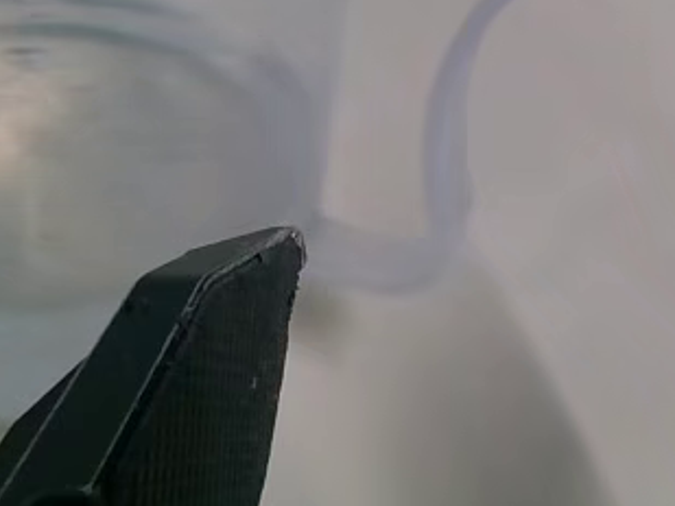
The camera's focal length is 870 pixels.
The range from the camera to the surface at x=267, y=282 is 91 mm.
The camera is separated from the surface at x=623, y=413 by 148 mm.
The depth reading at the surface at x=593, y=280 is 168 mm.
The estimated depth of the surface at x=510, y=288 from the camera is 164 mm.
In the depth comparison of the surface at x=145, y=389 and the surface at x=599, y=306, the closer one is the surface at x=145, y=389.
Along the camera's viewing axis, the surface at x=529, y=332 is 158 mm out.
